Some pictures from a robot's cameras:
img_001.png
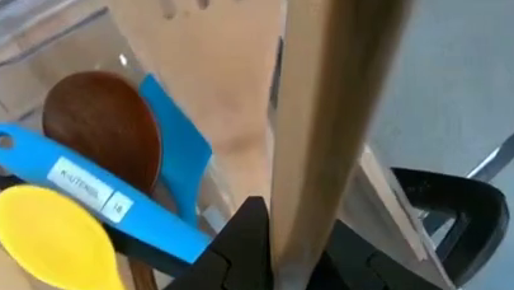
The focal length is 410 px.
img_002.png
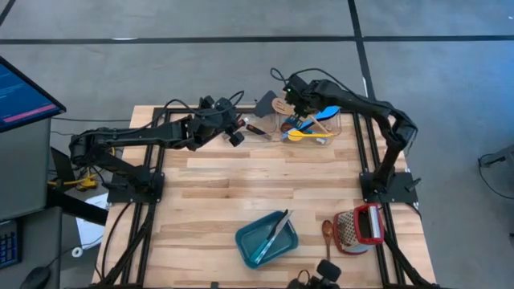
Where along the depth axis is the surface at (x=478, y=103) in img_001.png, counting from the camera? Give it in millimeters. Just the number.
1428
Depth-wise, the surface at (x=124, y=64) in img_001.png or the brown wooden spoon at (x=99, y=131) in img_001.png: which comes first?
brown wooden spoon at (x=99, y=131) in img_001.png
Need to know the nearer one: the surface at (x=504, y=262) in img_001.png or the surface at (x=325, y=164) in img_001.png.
surface at (x=325, y=164) in img_001.png
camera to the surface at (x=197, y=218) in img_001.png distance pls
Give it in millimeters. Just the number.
243
